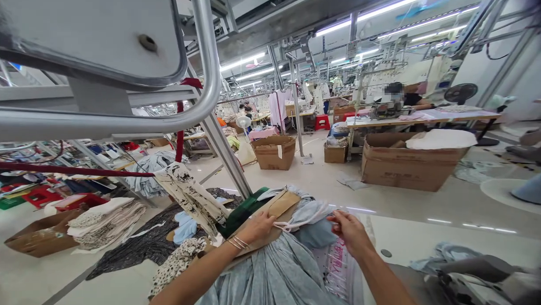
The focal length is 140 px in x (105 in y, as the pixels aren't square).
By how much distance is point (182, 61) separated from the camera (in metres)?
0.152

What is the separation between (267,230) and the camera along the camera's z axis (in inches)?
17.60

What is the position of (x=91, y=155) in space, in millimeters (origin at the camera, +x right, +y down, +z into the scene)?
(-2052, 44, 1341)

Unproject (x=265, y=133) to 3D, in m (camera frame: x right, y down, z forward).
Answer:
(-0.132, -0.562, 3.200)

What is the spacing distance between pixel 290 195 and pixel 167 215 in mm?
2100

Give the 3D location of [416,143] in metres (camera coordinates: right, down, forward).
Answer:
(1.547, -0.121, 1.688)

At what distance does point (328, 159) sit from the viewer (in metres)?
2.205

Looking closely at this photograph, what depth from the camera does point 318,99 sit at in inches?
173.14

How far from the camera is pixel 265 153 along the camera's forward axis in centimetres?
206.5

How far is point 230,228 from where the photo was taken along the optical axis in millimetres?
601

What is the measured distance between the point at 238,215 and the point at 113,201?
256.6 centimetres

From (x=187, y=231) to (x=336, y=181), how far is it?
1970 millimetres

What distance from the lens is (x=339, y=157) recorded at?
2173mm

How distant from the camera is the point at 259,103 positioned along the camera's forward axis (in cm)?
465.0

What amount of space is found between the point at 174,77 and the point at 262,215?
0.540 meters

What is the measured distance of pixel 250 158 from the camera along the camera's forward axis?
261.9 centimetres
